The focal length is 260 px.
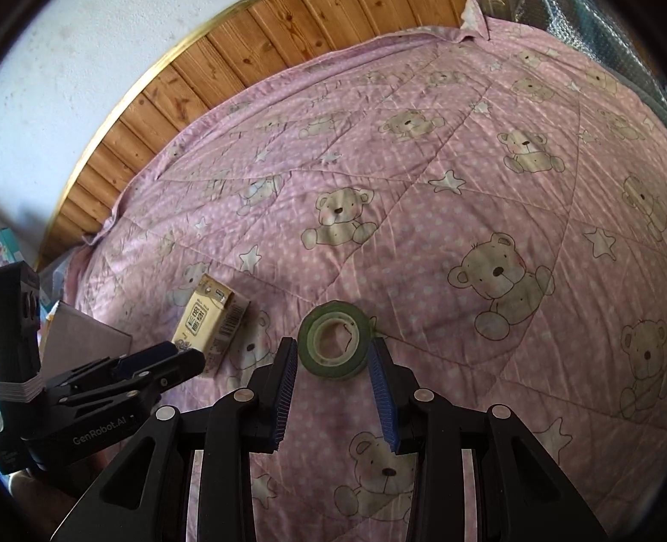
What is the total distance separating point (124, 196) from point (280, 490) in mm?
747

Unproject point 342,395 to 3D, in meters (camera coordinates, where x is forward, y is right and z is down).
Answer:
(0.140, 0.006, 0.071)

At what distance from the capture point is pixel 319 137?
0.28 m

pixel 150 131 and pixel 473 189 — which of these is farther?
pixel 150 131

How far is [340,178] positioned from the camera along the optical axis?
0.23 metres

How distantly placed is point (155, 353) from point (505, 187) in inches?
11.67

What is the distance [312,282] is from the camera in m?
0.19

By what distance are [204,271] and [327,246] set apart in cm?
14.2

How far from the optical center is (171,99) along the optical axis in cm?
38.9

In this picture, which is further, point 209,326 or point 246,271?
point 246,271

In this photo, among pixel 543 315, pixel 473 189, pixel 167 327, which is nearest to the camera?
pixel 543 315

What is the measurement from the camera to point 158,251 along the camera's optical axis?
0.34 meters

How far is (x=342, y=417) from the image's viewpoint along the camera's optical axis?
134 millimetres

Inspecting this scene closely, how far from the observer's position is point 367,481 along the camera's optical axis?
10.9 centimetres

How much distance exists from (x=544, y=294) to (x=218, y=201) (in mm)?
348

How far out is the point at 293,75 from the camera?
1.310ft

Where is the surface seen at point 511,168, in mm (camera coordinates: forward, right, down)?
(160, 138, -80)

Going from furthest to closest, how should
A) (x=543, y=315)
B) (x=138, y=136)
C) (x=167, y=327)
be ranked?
(x=138, y=136), (x=167, y=327), (x=543, y=315)

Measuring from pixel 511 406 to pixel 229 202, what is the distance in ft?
1.08

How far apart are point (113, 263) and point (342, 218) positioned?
54.3 cm

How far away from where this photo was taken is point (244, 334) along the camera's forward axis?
0.629ft

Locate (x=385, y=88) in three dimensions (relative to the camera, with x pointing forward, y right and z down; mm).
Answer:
(289, 70, -245)

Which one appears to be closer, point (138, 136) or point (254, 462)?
point (254, 462)
